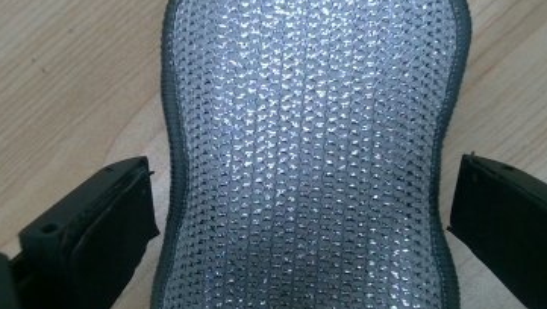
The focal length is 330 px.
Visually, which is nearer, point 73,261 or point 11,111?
point 73,261

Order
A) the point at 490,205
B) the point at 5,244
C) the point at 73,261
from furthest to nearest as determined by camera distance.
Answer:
the point at 5,244, the point at 490,205, the point at 73,261

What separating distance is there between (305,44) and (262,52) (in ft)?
0.043

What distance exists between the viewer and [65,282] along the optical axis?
5.8cm

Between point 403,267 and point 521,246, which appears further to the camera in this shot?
point 403,267

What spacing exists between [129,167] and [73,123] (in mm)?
58

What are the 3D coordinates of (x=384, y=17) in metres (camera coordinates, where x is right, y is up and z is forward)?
(0.034, 0.042, 0.101)

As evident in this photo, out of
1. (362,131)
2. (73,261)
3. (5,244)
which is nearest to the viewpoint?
(73,261)

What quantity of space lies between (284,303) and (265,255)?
16 millimetres

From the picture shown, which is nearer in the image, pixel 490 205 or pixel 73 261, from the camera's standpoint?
pixel 73 261

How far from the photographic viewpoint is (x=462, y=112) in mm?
111

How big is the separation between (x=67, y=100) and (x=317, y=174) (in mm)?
98

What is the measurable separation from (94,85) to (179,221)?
0.064 metres

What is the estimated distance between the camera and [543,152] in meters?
0.109

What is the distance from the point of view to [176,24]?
0.342 ft

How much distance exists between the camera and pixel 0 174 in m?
0.124

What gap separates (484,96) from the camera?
110mm

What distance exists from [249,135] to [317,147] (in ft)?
0.069

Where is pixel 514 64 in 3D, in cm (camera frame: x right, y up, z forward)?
(8.0, 3.0, 11.0)

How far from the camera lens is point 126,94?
0.395 ft

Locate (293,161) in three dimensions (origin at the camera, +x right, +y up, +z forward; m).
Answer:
(0.006, -0.002, 0.100)

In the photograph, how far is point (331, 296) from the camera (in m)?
0.099

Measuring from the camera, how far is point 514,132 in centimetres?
10.9
